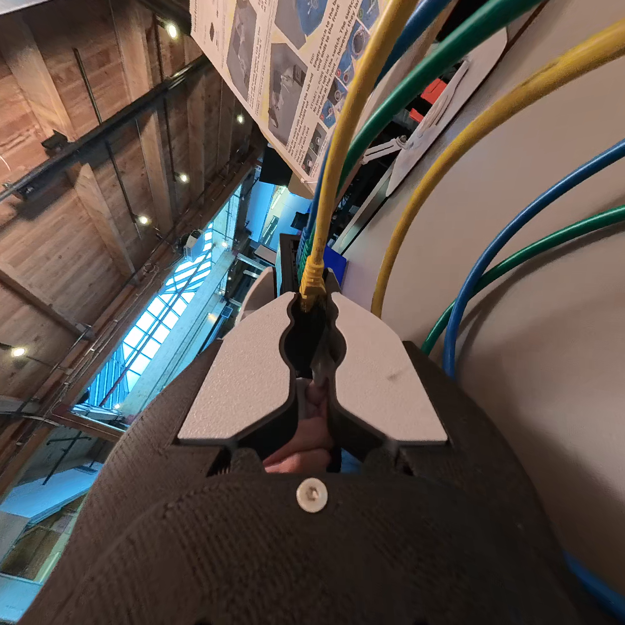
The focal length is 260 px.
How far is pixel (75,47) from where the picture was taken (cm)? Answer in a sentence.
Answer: Relative to the camera, pixel (75,47) sits at a depth of 248 centimeters.
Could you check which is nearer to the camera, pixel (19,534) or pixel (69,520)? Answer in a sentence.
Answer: Between pixel (19,534) and pixel (69,520), the one more in the foreground is pixel (19,534).
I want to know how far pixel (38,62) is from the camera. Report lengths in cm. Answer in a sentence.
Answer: The scene depth at pixel (38,62) is 202 centimeters.
